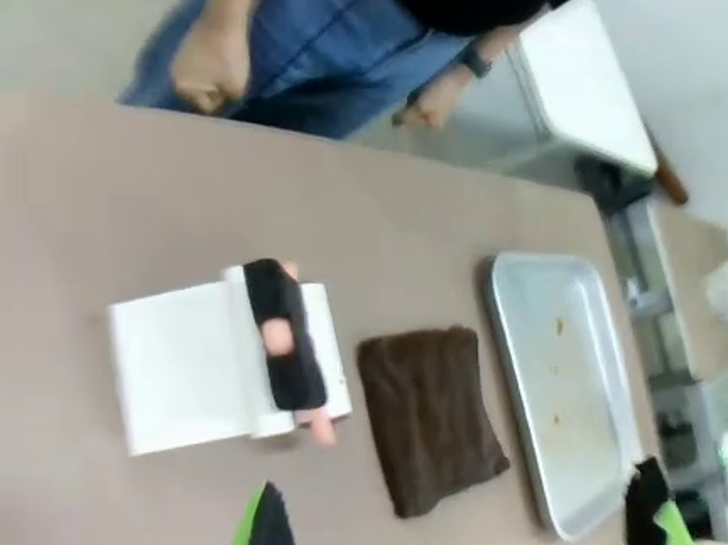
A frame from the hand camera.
Operator: The surface at (556, 86): more than 200 cm from the lens or not? Return JSON.
Robot: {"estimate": false}
Operator: Distance from camera to the surface at (340, 464) minus distance to the surface at (38, 368): what is it? (in centimetres) Return JSON.
Robot: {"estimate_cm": 14.1}
Operator: the depth at the surface at (401, 85)? (in centimetres) Return JSON.
Robot: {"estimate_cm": 79.0}
Operator: please estimate depth for the surface at (10, 523)
(in centimetres) Return JSON.
Robot: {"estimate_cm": 30.6}
Operator: Of the two, the surface at (335, 186) and the surface at (693, 238), which one is farther back? Return JSON.
Robot: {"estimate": "surface at (693, 238)"}
Operator: Not the pixel distance, the real one: how far is the surface at (401, 85) from the surface at (556, 86)? (in centimetres) Return JSON.
Robot: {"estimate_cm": 48.3}
